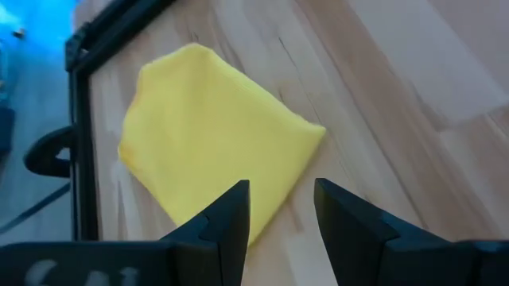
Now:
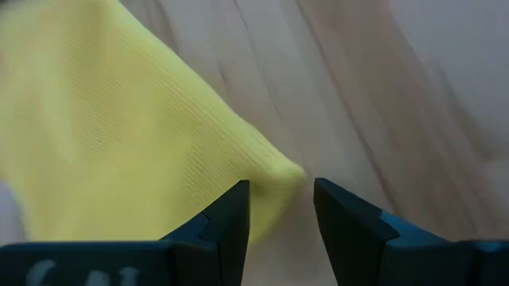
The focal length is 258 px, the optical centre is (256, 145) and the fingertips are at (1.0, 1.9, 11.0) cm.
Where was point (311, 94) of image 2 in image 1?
[336, 99]
